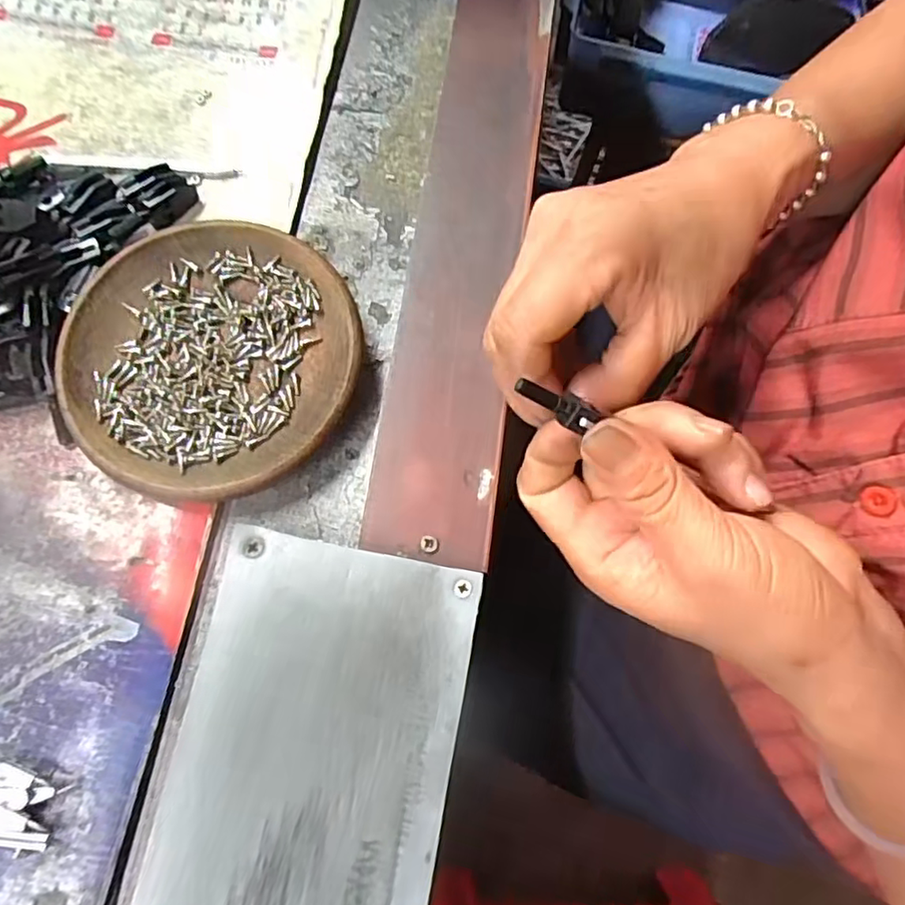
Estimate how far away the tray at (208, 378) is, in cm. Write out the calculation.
Edges: (55, 358), (363, 358)
True size ≈ 12.4 cm
Size in the image = 363 - 55 = 308 px
Focal length ≈ 620 px
Distance = focal length * true size / size in the image = 620 * 12.4 / 308 = 25.0 cm
